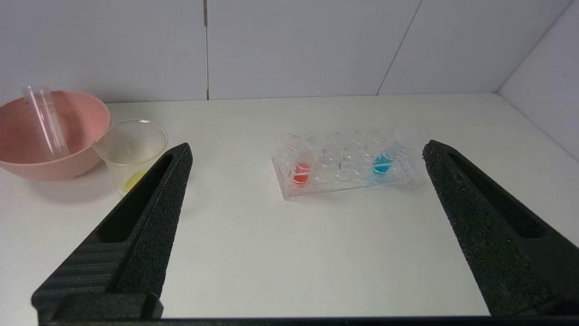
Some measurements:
Operator: So how far away from us is the spot at pixel x=443, y=168 in this picture?
Robot: 0.105 m
Operator: Depth of the spot at pixel x=193, y=206 from the viewer?
Robot: 0.439 m
Operator: Range to the spot at pixel x=335, y=292?
Robot: 0.390 m
Operator: How far does the camera sit from the spot at pixel x=177, y=86?
Robot: 0.555 m
